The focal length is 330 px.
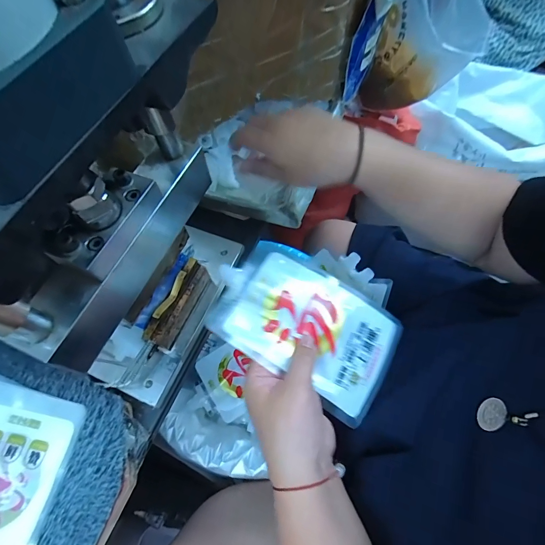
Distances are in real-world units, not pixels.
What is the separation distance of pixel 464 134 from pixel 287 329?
0.69 metres

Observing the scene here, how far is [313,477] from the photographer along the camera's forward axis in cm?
26.2

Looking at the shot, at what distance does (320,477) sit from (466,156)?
767 millimetres

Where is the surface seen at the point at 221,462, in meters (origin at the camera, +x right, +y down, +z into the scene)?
(-0.072, 0.268, 0.462)

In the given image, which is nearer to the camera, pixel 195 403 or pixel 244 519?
pixel 244 519

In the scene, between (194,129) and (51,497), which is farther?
(194,129)

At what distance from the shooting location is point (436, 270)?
20.57 inches

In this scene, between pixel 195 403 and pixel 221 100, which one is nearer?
pixel 221 100

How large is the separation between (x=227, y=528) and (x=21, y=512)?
213 millimetres

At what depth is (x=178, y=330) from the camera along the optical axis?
37.7cm

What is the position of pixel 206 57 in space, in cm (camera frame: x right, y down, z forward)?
(-7.0, -22.9, 34.9)

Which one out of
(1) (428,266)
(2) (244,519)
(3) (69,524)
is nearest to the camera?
(3) (69,524)

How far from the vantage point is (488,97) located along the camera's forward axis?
84.3 cm

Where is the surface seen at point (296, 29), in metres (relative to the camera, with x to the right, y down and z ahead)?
(0.026, -0.267, 0.360)

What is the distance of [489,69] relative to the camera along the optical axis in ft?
2.65

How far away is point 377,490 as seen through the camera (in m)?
0.30

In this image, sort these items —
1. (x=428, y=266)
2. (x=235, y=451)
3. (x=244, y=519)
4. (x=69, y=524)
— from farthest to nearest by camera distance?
1. (x=428, y=266)
2. (x=235, y=451)
3. (x=244, y=519)
4. (x=69, y=524)

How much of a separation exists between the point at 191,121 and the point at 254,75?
0.304 ft

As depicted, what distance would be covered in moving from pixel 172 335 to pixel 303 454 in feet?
0.62

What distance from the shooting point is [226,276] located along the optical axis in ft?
1.12

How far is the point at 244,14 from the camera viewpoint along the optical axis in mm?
331

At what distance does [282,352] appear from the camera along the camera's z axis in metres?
0.32

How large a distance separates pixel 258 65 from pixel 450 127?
56.6cm
